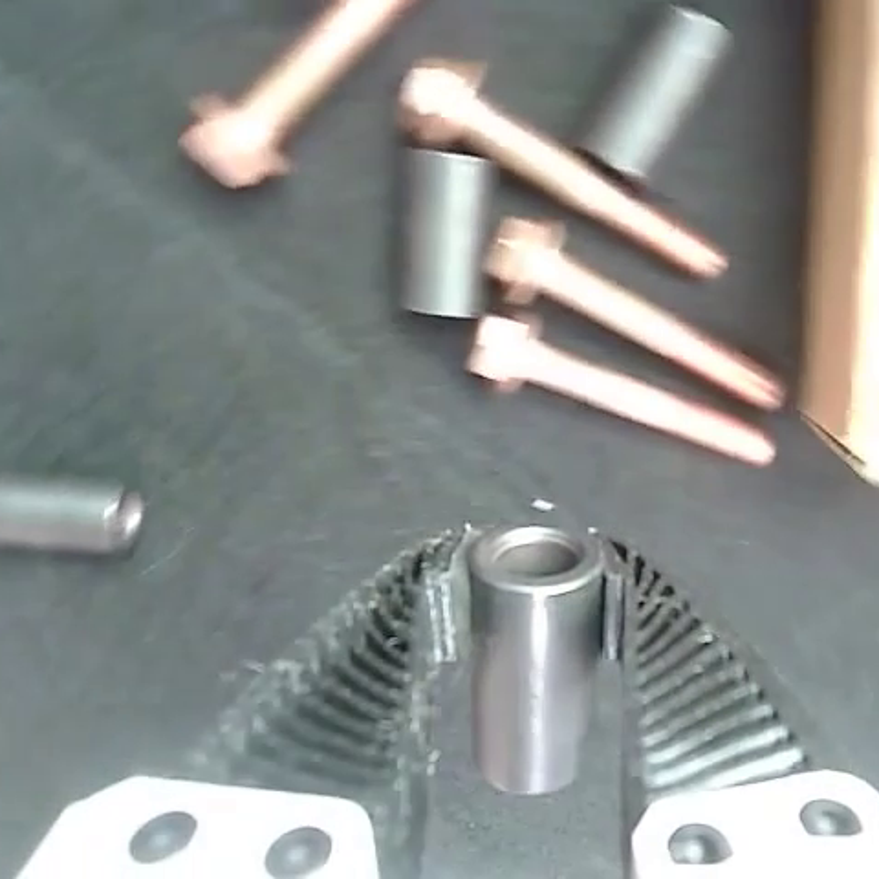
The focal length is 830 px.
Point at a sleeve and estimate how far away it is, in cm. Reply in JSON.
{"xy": [535, 661], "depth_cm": 11.9}
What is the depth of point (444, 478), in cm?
22.0
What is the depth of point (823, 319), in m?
0.20
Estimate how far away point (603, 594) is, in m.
0.12
